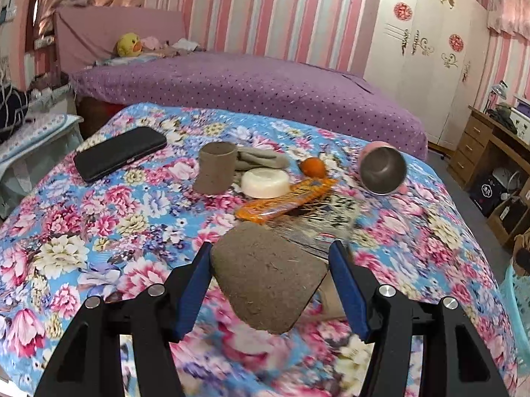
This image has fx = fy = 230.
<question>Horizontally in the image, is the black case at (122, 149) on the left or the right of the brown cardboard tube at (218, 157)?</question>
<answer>Left.</answer>
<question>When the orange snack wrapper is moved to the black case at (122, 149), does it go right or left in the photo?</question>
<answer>Left.</answer>
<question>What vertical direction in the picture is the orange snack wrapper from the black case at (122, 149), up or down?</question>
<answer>Down.</answer>
